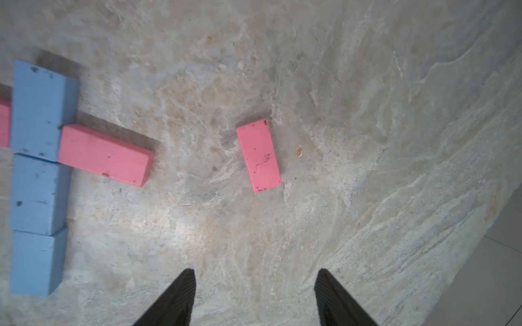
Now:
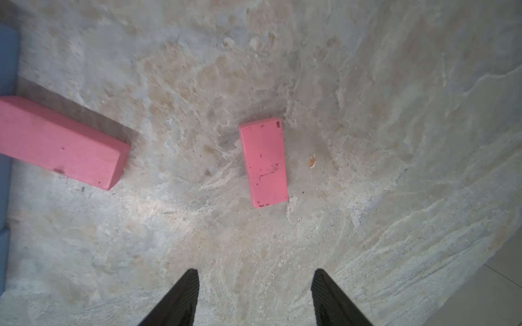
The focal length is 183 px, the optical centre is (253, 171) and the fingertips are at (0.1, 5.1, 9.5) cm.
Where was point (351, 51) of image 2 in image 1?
[317, 60]
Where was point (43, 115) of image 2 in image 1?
[95, 134]
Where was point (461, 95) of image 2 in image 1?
[418, 82]
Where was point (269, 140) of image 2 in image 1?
[260, 135]
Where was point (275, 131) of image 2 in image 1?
[264, 128]
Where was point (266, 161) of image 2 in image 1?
[259, 153]
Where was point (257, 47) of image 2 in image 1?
[243, 68]
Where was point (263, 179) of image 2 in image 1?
[259, 168]
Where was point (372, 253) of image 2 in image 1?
[368, 230]
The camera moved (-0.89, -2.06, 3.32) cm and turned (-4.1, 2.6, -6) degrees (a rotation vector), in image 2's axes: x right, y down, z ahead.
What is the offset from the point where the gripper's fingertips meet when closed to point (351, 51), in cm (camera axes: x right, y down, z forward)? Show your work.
Match in image 1: (317, 60)
Lens distortion: small
With the camera's turn undone = (317, 60) rotated by (4.1, -2.6, 6) degrees = (323, 51)
Disparity in x = 323 − 351 = -28 px
Pixels from centre = 323 − 253 = 70 px
Depth = (focal length × move right − pixels from centre × move ahead) / disparity = (183 × (-0.89) − 70 × 3.32) / (-28) = (-162.87 − 232.4) / (-28) = -395.27 / (-28) = 14.1 cm
Right of the camera ≈ 7.6 cm
Down from the camera ≈ -8.7 cm
From the fingertips = (right, down, depth) − fingertips = (7.6, -8.7, 14.1) − (0.1, 5.1, 9.5) = (7.5, -13.8, 4.6) cm
Between the fingers? no
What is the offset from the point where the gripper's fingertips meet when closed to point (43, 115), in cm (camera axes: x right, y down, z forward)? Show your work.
Match in image 1: (95, 134)
Lens distortion: small
With the camera's turn undone = (95, 134) rotated by (4.1, -2.6, 6) degrees = (82, 100)
Disparity in x = 82 − 43 = 39 px
Pixels from centre = 82 − 253 = -171 px
Depth = (focal length × move right − pixels from centre × move ahead) / disparity = (183 × (-0.89) − (-171) × 3.32) / 39 = (-162.87 − (-567.72)) / 39 = 404.85 / 39 = 10.4 cm
Right of the camera ≈ -11.9 cm
Down from the camera ≈ -3.0 cm
From the fingertips = (right, down, depth) − fingertips = (-11.9, -3.0, 10.4) − (0.1, 5.1, 9.5) = (-12.0, -8.1, 0.9) cm
Between the fingers? no
